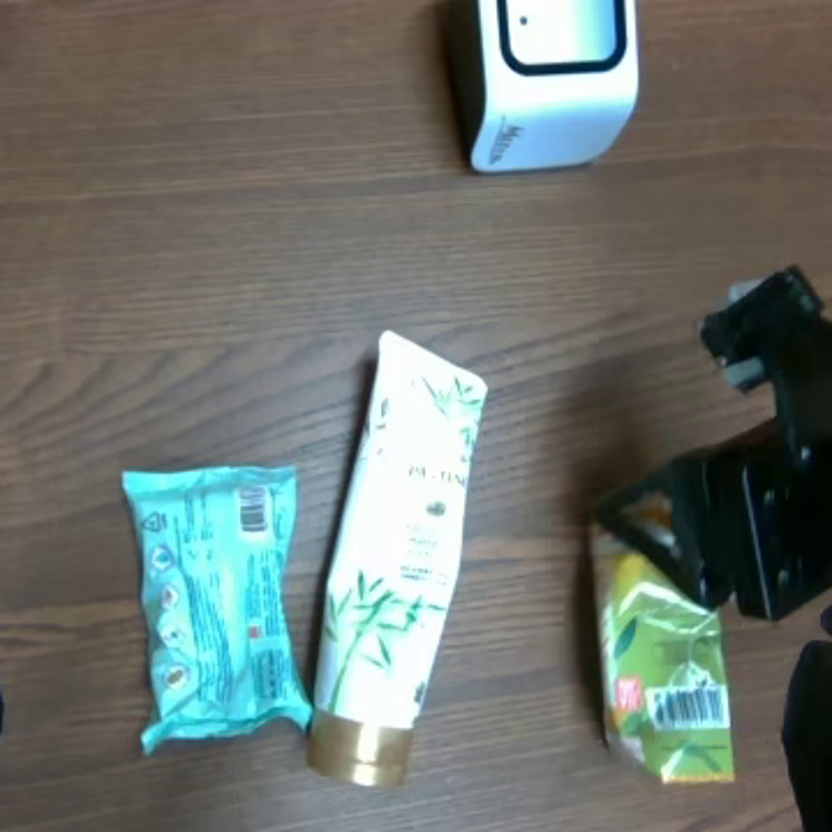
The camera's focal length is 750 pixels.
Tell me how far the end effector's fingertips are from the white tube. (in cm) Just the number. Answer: 27.1
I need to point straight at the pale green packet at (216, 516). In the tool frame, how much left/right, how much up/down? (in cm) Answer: left 7.9, down 13.1
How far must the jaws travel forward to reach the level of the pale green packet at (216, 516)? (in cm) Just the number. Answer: 23.6
